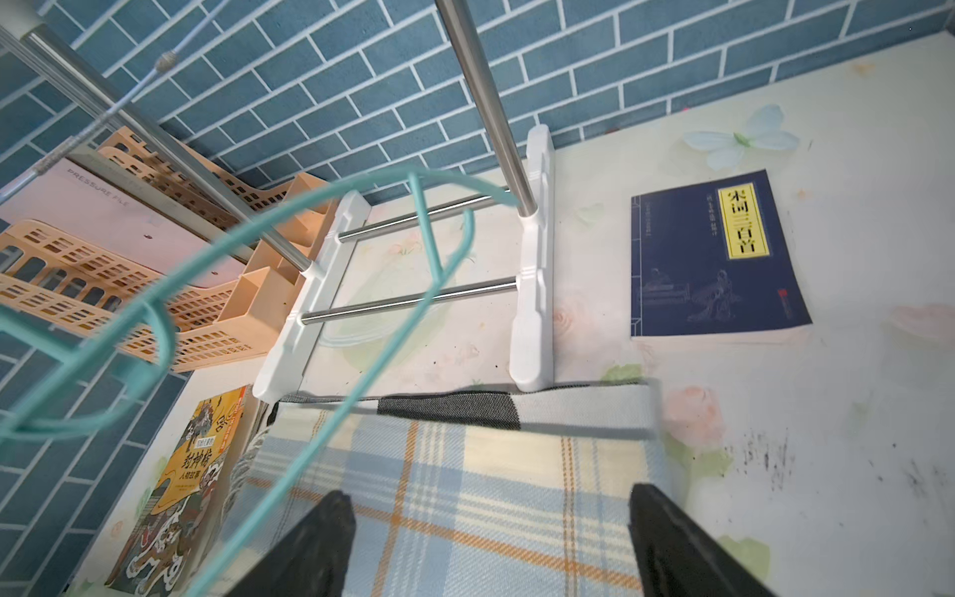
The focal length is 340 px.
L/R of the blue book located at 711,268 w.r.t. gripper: Right.
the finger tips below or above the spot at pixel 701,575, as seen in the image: Above.
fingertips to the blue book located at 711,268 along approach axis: 25.1 centimeters.
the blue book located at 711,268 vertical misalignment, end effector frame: Down: 2.5 centimeters.
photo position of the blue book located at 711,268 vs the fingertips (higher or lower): Higher.
